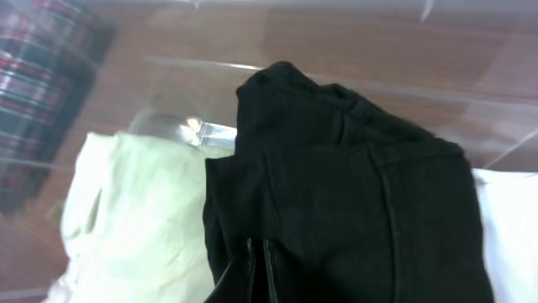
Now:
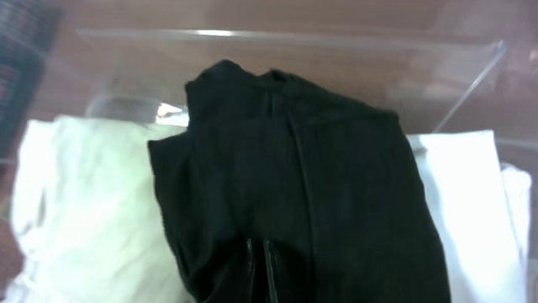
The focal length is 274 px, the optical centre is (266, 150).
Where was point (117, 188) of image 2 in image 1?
[167, 204]
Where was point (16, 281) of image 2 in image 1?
[59, 282]
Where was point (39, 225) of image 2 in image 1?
[88, 231]
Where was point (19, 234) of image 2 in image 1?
[67, 238]
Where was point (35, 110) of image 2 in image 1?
[82, 118]
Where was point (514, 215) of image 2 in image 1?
out of view
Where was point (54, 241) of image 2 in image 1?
[101, 249]
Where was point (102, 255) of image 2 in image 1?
[148, 268]
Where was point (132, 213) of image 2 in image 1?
[180, 230]
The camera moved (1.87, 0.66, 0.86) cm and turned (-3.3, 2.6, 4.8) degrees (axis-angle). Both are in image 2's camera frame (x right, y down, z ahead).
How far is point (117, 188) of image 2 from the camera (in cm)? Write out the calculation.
Match in image 1: (167, 204)
Lens distortion: small
With the camera's turn undone = (167, 204) rotated by (3.3, -2.6, -4.8) degrees = (158, 197)
Disparity in x = 158 - 117 = 41 px
Pixels from centre = 158 - 266 = -108 px
Depth = (focal length * move right - pixels from centre * move ahead) / disparity = (274 * 1.87 - (-108) * 0.86) / 41 = (512.38 - (-92.88)) / 41 = 605.26 / 41 = 14.8 cm
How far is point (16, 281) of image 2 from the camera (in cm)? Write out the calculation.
Match in image 1: (59, 282)
Lens distortion: small
With the camera's turn undone = (59, 282) rotated by (3.3, -2.6, -4.8) degrees = (56, 285)
Disparity in x = 56 - 16 = 40 px
Pixels from centre = 56 - 266 = -210 px
Depth = (focal length * move right - pixels from centre * move ahead) / disparity = (274 * 1.87 - (-210) * 0.86) / 40 = (512.38 - (-180.6)) / 40 = 692.98 / 40 = 17.3 cm
